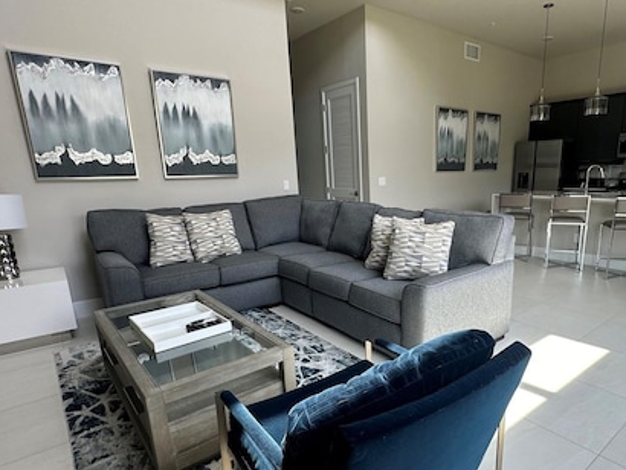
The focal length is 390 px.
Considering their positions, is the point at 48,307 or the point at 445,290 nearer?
the point at 445,290

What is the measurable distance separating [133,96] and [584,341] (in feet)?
13.7

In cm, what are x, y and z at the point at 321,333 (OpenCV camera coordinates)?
(9, 75, 293)

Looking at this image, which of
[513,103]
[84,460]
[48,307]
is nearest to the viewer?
[84,460]

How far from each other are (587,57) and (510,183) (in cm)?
236

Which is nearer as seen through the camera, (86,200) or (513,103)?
(86,200)

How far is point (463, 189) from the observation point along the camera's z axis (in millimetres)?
6082

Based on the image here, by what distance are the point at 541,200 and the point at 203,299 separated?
4.24 meters

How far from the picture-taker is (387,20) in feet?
16.7

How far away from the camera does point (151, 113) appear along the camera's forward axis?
397cm

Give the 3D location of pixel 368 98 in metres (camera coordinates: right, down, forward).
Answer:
(0.76, -1.68, 5.02)

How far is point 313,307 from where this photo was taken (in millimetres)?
3120

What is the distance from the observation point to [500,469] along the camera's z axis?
110 centimetres

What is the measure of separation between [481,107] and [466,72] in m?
0.62

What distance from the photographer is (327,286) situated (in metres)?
2.88

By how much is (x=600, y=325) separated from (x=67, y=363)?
3778 mm

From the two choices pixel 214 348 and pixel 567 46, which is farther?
pixel 567 46

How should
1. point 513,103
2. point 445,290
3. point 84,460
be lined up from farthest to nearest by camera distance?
point 513,103, point 445,290, point 84,460

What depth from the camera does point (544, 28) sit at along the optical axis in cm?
527

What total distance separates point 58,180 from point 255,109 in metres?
1.87

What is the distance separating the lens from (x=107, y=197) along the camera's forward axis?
388 cm

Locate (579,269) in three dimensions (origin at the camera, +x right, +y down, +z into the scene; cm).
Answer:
(315, 40, 409)

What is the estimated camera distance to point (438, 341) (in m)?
0.97
